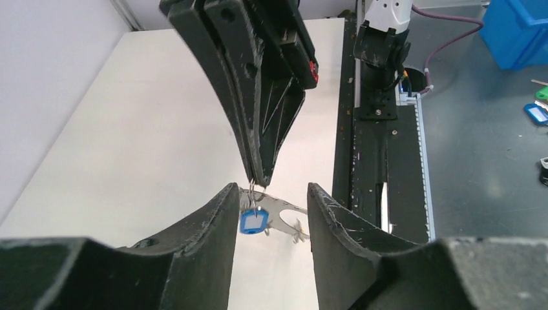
Do you know how far the fingertips are from the blue tag near x=254, y=223? No need to be exact. Answer: Close to 0.08 meters.
